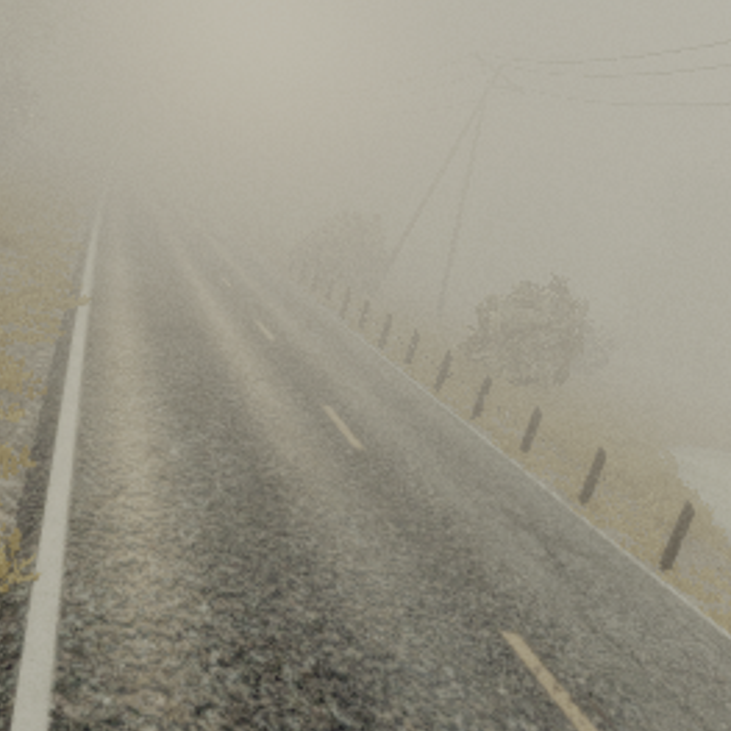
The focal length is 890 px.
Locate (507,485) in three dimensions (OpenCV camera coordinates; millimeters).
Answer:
(2198, 1863, 13261)

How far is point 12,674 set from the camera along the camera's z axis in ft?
16.6

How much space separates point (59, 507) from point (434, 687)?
11.4 ft

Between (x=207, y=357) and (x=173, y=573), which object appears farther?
(x=207, y=357)

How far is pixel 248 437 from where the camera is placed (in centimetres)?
1106

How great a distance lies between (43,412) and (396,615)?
16.8ft

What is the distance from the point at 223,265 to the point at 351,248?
32.9 feet

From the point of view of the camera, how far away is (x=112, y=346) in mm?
14052

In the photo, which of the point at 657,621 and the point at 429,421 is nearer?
the point at 657,621

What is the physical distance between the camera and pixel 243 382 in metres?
14.1

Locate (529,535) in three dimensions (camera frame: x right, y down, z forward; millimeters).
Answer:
(2070, 2142, 10737)

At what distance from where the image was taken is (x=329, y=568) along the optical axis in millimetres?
7621

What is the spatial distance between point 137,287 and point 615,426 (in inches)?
537

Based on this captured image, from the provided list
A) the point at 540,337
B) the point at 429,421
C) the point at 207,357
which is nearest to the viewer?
the point at 207,357

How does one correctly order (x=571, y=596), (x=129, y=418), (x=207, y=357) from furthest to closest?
(x=207, y=357)
(x=129, y=418)
(x=571, y=596)

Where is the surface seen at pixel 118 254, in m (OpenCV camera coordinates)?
(-6.44, -2.76, 25.61)

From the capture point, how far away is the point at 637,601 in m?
9.53

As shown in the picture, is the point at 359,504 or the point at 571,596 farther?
the point at 359,504

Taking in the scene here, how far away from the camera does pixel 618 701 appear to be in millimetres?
6597

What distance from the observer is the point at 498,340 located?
27447 millimetres

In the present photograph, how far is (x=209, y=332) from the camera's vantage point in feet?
58.0

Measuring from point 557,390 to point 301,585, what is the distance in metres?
22.8
